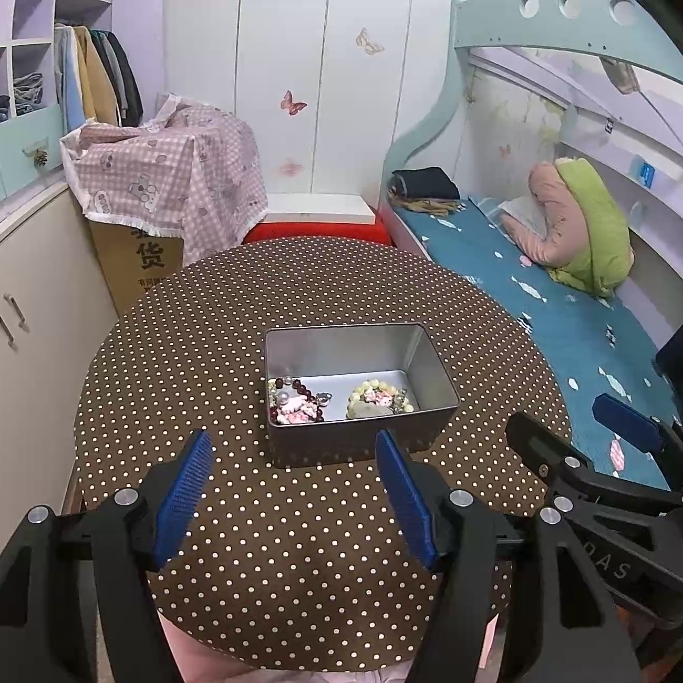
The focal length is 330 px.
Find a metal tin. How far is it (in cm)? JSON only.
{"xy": [331, 359], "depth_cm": 30.3}
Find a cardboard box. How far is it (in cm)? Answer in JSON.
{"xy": [135, 261], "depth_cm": 103.0}
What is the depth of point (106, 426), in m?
0.271
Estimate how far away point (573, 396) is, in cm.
64.6
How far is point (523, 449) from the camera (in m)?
0.115
